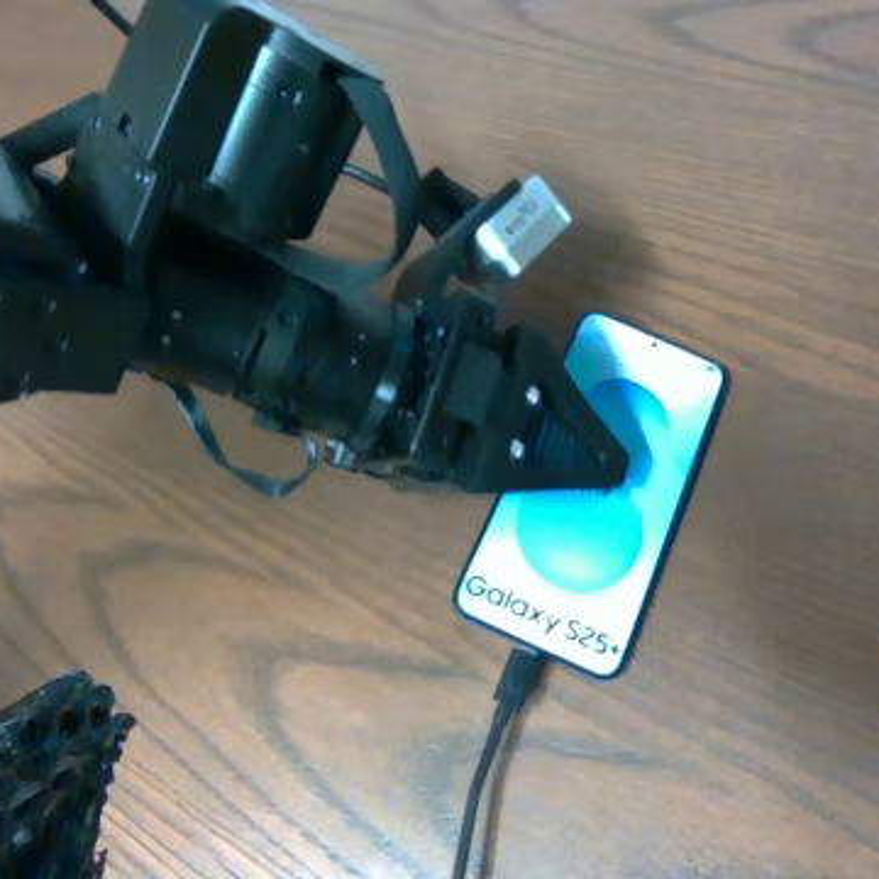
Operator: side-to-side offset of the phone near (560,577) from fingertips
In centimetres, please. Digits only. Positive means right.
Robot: +3.4
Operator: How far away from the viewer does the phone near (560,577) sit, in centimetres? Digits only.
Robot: 34.3
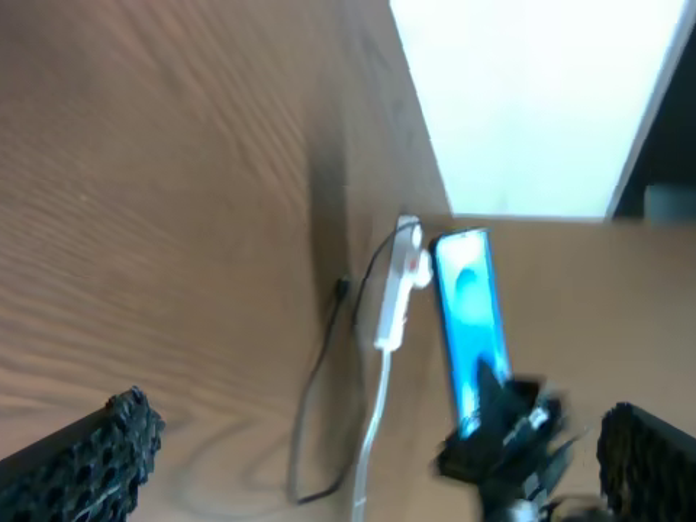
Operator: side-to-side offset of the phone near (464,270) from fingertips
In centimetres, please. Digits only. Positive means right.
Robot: +6.6
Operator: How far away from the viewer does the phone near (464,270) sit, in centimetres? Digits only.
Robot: 36.5
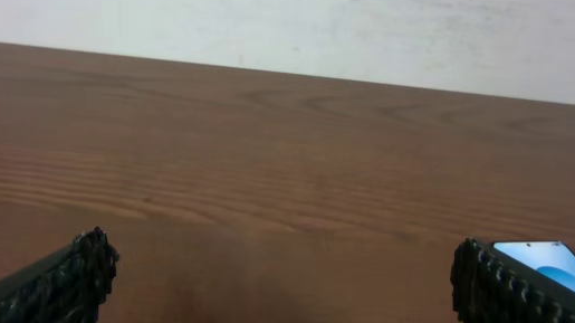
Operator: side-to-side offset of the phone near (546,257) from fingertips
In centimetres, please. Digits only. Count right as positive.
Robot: +23.1
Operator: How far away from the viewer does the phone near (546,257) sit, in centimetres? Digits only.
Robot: 31.5
